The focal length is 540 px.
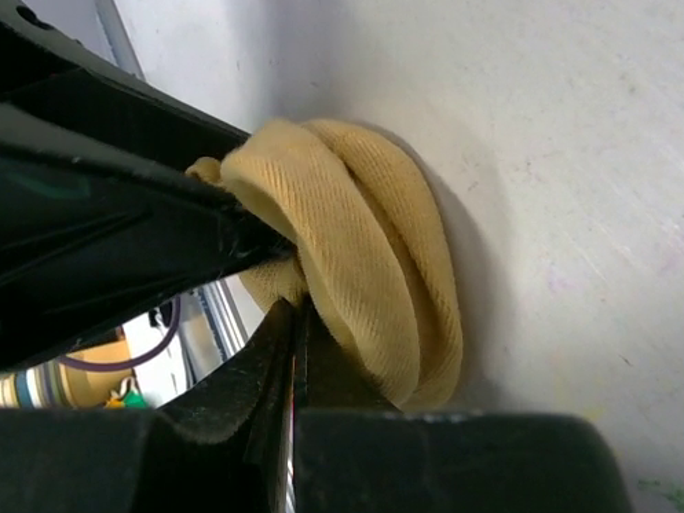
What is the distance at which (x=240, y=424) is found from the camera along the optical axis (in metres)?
0.067

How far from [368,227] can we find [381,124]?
0.023 metres

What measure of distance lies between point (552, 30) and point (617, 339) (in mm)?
38

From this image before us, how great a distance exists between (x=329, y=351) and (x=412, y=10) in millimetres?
62

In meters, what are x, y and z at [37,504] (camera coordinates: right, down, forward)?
(-0.017, 0.014, 0.030)

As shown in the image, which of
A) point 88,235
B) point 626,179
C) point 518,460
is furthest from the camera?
point 88,235

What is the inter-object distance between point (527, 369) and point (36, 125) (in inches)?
4.13

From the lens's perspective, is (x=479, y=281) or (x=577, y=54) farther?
(x=479, y=281)

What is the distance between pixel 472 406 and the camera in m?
0.104

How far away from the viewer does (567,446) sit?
0.033 metres

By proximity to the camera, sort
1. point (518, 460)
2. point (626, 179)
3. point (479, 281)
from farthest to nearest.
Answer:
point (479, 281) > point (626, 179) > point (518, 460)

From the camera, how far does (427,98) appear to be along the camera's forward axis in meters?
0.089

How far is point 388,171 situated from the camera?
9.6 cm

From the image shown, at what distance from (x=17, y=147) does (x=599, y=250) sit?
0.338 feet

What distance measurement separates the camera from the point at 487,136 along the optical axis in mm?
78

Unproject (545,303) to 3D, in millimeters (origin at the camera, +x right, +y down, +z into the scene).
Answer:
(29, 7, 78)

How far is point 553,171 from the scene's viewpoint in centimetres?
6.9

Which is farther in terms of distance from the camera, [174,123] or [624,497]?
[174,123]

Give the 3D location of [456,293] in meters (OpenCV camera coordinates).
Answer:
(0.020, 0.006, 0.095)

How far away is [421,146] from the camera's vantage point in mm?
94

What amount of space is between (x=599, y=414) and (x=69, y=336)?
11.2cm

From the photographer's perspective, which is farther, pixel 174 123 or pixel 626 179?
pixel 174 123

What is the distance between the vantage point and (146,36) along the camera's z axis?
1.111ft
